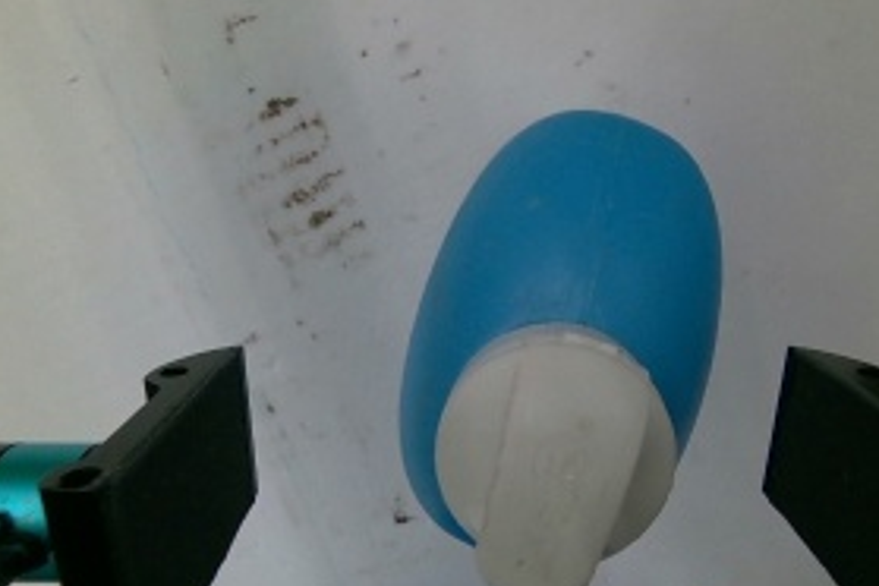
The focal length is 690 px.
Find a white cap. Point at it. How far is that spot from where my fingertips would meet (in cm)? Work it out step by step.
Where the fingertips would meet: pixel (509, 417), depth ≈ 11.4 cm
White cap: pixel (556, 430), depth ≈ 8.6 cm
Ahead = object depth - fingertip depth = 8.6 - 11.4 = -2.8 cm
Right of the fingertips ≈ 0.4 cm
Down from the fingertips ≈ 0.0 cm
Straight-line distance = √(ahead² + right² + down²) = √((-2.8)² + 0.4² + 0.0²) = 2.8 cm
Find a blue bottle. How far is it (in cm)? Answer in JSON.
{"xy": [568, 313], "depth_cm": 10.3}
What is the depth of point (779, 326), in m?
0.273
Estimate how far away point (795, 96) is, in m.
0.252
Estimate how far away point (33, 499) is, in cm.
7.6
